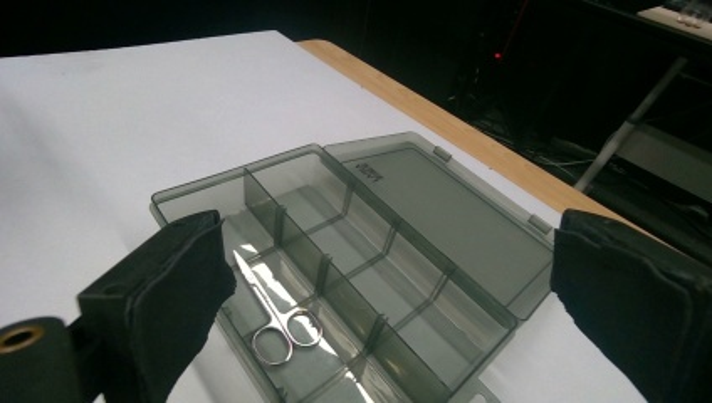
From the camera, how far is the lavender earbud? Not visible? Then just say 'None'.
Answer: None
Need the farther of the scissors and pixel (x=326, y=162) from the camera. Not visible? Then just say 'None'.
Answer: Pixel (x=326, y=162), it's more distant.
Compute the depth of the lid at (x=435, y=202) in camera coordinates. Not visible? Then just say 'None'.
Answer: The camera is 33.2 cm from the lid at (x=435, y=202).
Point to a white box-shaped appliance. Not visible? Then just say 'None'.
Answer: None
